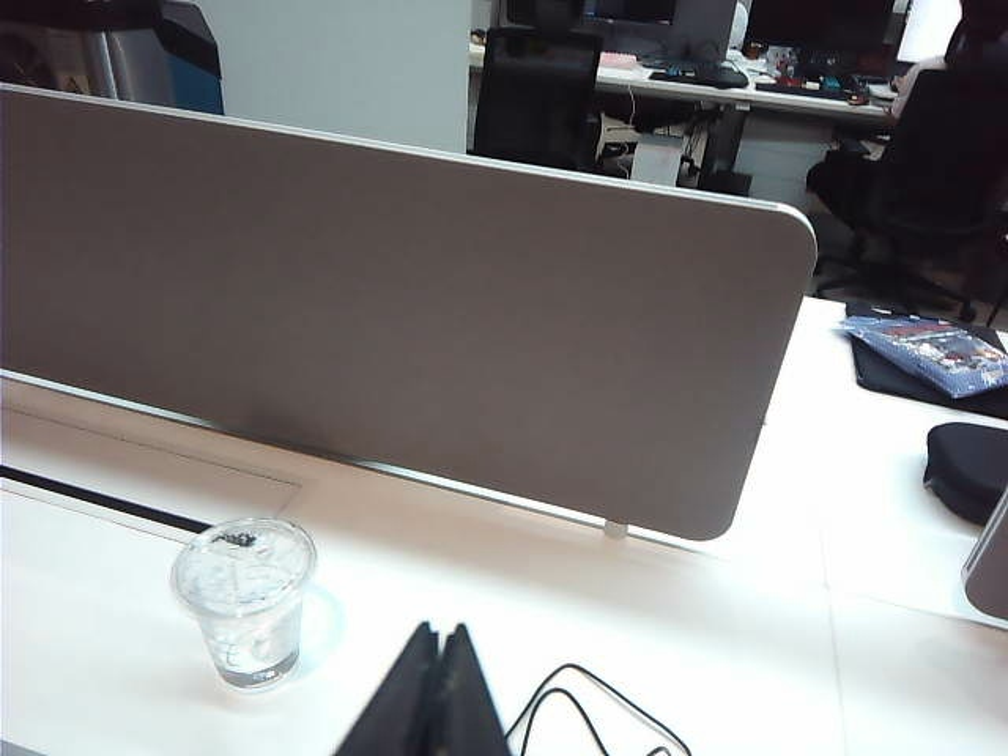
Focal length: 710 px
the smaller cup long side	123 millimetres
